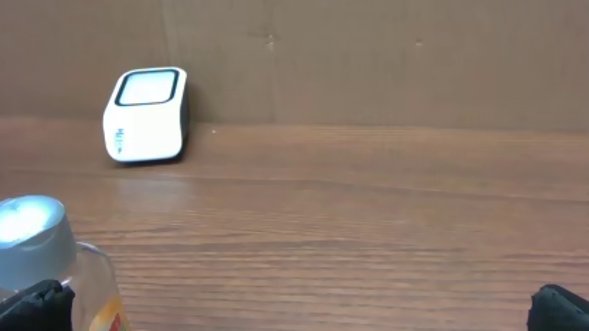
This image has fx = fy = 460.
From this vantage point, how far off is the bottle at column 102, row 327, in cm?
Roughly 20.4 cm.
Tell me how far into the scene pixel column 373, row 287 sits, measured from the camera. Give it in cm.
Roughly 35.9 cm.
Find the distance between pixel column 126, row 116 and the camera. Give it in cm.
Roughly 53.9 cm.
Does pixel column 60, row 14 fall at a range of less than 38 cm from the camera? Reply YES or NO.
NO.
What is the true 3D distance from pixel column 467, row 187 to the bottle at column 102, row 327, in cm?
Roughly 38.1 cm.
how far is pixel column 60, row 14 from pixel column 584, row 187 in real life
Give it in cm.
Roughly 70.2 cm.
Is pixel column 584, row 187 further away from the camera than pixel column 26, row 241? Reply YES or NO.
YES.
